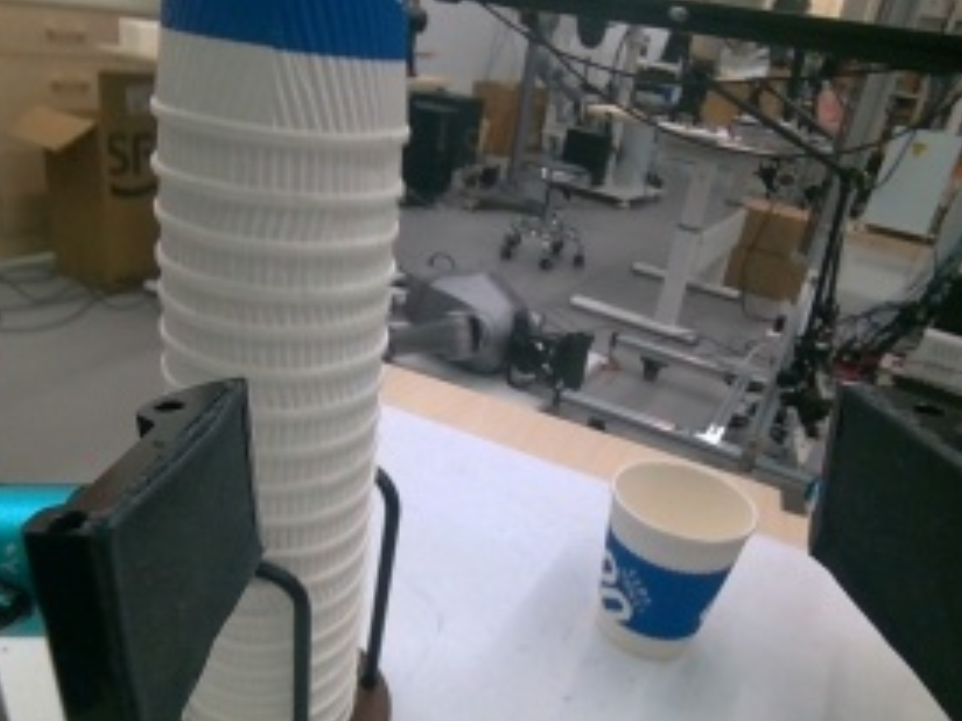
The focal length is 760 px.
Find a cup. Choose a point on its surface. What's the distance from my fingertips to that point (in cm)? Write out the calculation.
Where the fingertips would meet: at (533, 466), depth ≈ 11.4 cm
Cup: at (683, 516), depth ≈ 42.0 cm
Forward = object depth - fingertip depth = 42.0 - 11.4 = 30.6 cm
Right of the fingertips ≈ 10.9 cm
Down from the fingertips ≈ 4.8 cm
Total distance = sqrt(forward^2 + right^2 + down^2) = sqrt(30.6^2 + 10.9^2 + 4.8^2) = 32.8 cm
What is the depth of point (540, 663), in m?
0.415
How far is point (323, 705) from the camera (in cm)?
32.0
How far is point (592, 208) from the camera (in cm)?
459.6
